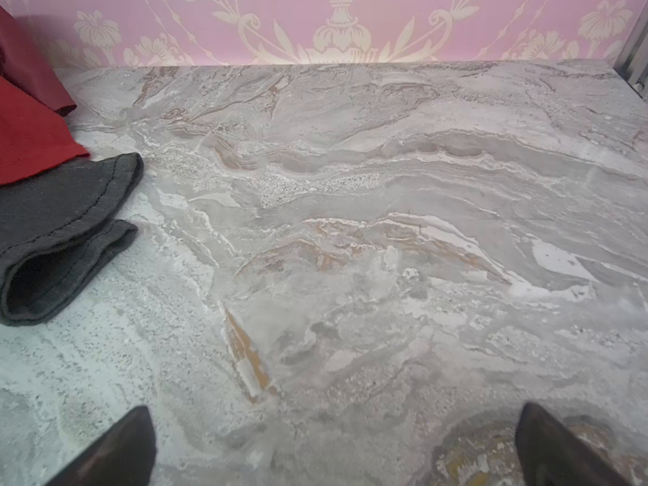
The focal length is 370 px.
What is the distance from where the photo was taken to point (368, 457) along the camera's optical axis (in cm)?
16.5

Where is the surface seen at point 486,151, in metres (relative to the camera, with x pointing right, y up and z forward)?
(0.128, 0.068, 0.283)

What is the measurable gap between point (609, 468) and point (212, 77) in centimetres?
40.5

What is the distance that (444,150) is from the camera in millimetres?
287

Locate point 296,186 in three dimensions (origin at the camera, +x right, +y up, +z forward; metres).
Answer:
(-0.020, 0.040, 0.271)

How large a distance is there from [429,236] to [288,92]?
205 mm

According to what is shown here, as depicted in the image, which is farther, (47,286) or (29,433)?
(47,286)

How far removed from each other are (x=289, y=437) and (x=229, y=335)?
0.192 ft

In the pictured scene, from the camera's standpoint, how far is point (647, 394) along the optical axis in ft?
0.566

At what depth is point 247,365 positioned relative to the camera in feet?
0.629

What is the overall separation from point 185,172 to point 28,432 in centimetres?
17.3

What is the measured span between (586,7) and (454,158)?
0.247 meters

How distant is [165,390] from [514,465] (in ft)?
0.526

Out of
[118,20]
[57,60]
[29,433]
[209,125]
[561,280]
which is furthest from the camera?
[57,60]

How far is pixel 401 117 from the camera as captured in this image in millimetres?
317

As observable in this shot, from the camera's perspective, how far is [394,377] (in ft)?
0.603

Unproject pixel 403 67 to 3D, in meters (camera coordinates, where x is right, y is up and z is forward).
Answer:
(0.083, 0.173, 0.371)

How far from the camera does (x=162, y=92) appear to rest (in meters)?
0.362

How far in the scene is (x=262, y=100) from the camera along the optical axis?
34.5 centimetres

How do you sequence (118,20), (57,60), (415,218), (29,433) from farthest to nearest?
(57,60), (118,20), (415,218), (29,433)

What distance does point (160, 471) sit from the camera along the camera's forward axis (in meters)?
0.166

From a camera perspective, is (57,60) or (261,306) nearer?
(261,306)

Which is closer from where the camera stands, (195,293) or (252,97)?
(195,293)
